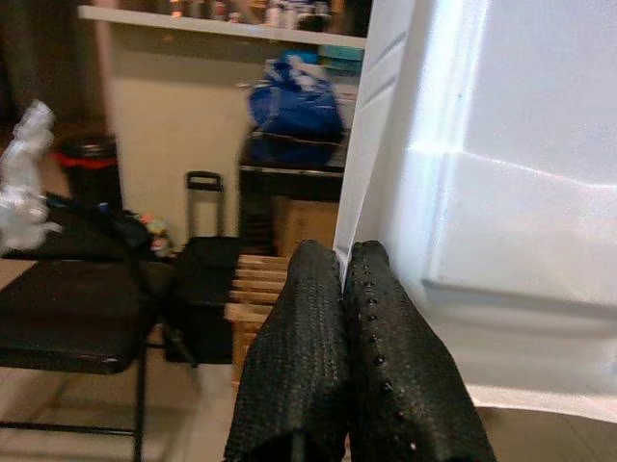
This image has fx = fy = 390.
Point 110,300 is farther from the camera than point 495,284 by seventy-five centimetres.
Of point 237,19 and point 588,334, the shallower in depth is point 588,334.
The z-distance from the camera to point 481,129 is ten centimetres.
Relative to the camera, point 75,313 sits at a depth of eighty-one centimetres.
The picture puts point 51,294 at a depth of eighty-five centimetres.
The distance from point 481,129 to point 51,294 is ninety-eight centimetres.
